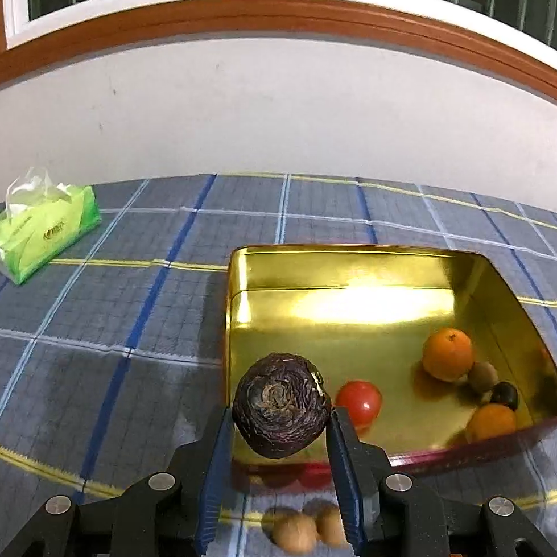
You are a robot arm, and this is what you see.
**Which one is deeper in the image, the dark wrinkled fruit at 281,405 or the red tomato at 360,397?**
red tomato

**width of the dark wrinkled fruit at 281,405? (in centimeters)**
3.3

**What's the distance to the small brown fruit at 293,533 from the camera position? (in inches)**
6.2

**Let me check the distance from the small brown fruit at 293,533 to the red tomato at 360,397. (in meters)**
0.091

